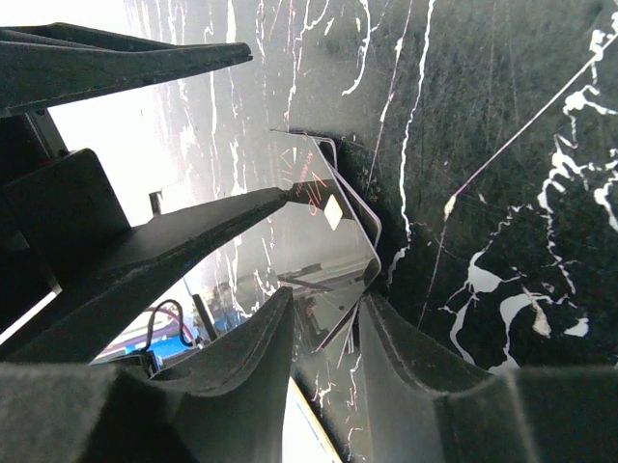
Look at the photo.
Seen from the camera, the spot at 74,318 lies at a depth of 0.14 m.
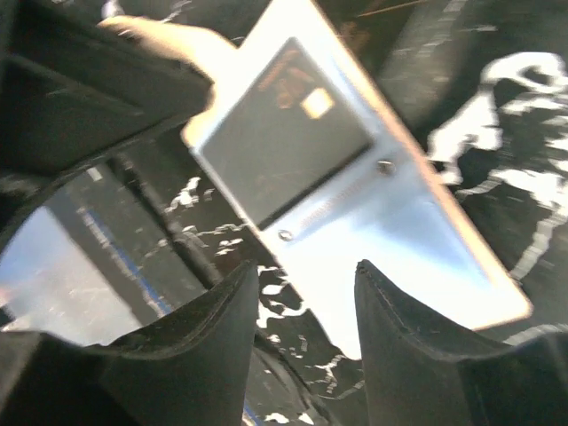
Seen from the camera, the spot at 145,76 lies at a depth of 0.16 m.
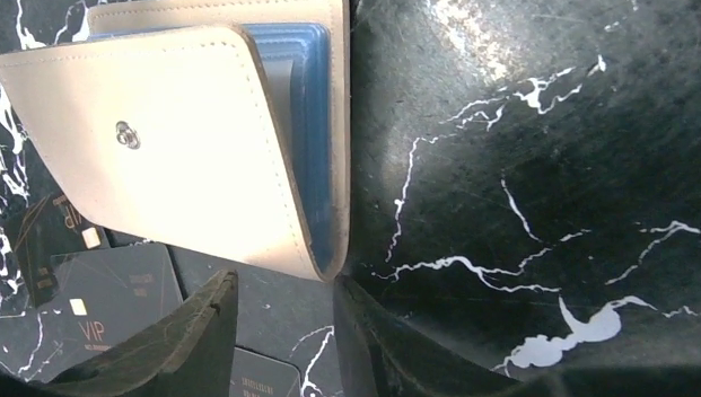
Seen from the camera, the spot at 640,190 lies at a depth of 0.11 m.
